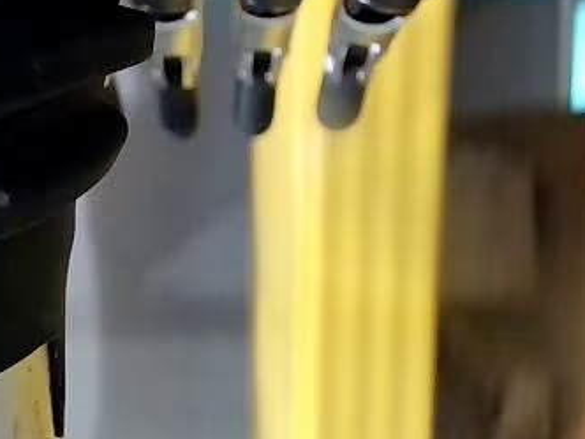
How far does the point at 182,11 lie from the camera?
13.7 centimetres

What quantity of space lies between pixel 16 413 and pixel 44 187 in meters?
0.041

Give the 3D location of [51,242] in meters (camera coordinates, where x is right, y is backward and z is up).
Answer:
(-0.033, -0.068, -0.003)

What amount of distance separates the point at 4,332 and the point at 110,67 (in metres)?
0.040

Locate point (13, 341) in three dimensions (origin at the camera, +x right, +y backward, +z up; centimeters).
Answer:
(-3.9, -7.1, -1.7)

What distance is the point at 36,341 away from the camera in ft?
0.244

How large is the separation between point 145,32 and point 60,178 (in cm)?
2.1

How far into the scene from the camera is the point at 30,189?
56 mm

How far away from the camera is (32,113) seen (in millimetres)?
56

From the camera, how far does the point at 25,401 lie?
0.077m

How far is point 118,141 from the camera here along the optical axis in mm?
70

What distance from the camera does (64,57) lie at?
5.1cm

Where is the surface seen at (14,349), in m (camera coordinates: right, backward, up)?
(-0.040, -0.072, -0.019)

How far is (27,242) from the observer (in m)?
0.064

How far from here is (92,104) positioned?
0.066m

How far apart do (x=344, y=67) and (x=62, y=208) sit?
0.112m
